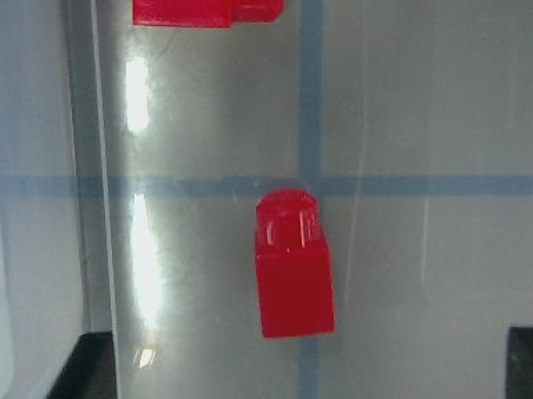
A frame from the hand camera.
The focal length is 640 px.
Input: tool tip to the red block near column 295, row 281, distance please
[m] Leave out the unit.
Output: 0.10
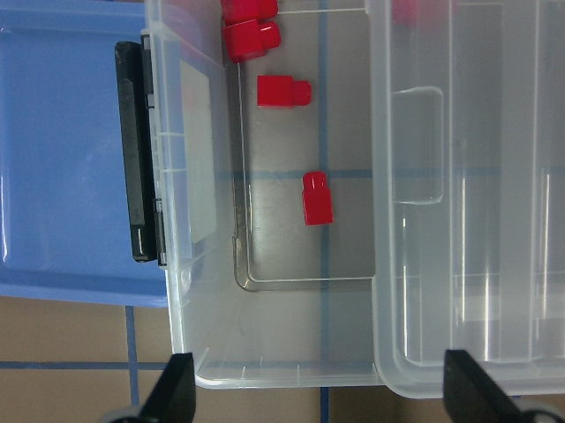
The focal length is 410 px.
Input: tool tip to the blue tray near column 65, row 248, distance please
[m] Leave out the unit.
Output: 0.43
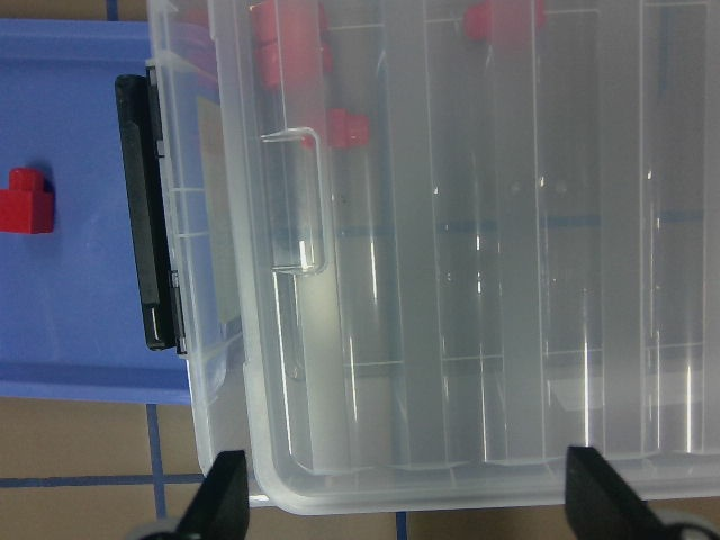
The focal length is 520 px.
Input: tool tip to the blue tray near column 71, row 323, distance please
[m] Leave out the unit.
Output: 0.44
